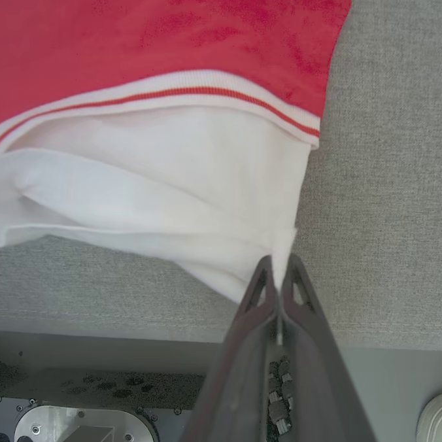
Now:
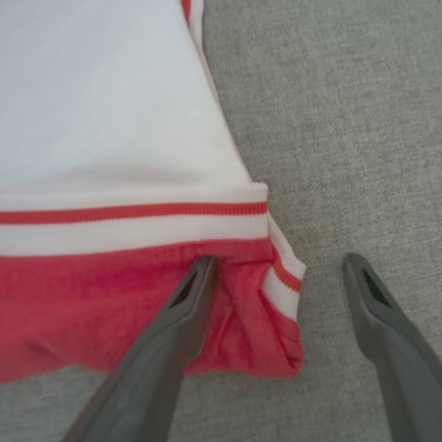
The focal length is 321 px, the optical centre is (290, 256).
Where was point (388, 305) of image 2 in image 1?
on the gripper
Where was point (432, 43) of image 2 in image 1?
out of view
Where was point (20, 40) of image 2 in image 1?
out of view
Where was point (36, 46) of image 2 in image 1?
out of view
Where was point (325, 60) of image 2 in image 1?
out of view
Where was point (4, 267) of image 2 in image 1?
out of view
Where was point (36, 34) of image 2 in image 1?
out of view
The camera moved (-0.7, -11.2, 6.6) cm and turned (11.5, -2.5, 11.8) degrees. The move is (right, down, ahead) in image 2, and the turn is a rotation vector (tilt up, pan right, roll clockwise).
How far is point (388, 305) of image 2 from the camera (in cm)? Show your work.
Same point in image 1: it moves with the camera, so can't triangulate
Depth by eye ≈ 8.4 cm
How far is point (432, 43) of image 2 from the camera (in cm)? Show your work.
Same point in image 1: out of view, so can't triangulate
Depth by eye ≈ 11.1 cm
